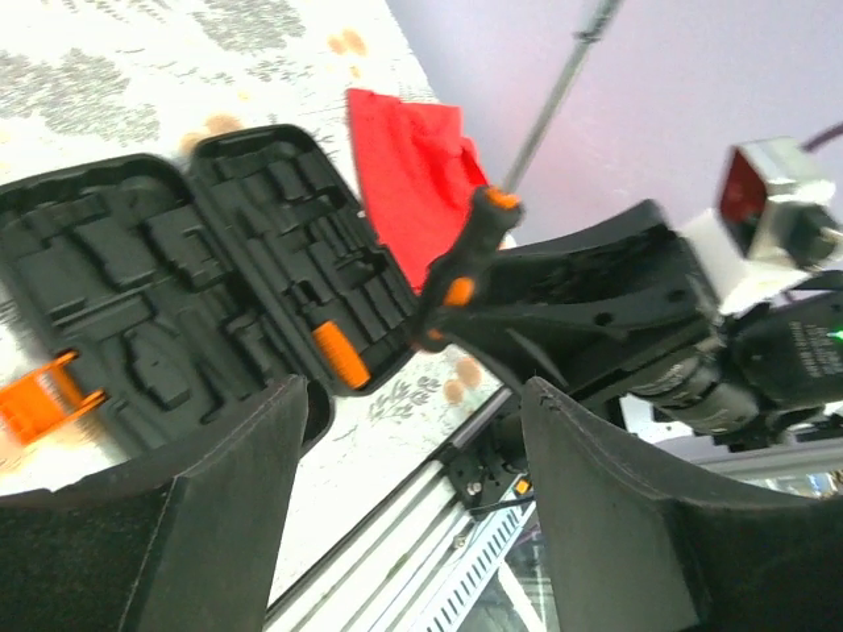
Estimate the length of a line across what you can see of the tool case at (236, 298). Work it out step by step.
Physical size: about 30.8 cm
Endpoints: (41, 340), (396, 264)
Apparent size = sqrt((396 - 41)^2 + (340 - 264)^2) = 363 px
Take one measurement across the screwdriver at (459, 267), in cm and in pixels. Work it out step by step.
Physical size: about 2.2 cm
Endpoints: (440, 256), (480, 279)
Apparent size = sqrt((480 - 440)^2 + (279 - 256)^2) = 46 px
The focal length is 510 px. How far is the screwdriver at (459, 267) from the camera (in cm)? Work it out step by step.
Distance from the camera = focal length * physical size / apparent size = 510 * 2.2 / 46 = 24.4 cm
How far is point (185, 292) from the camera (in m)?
0.389
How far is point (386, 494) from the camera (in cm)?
46.9
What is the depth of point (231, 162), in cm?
45.8
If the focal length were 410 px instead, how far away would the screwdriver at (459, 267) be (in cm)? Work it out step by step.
Distance from the camera = focal length * physical size / apparent size = 410 * 2.2 / 46 = 19.6 cm
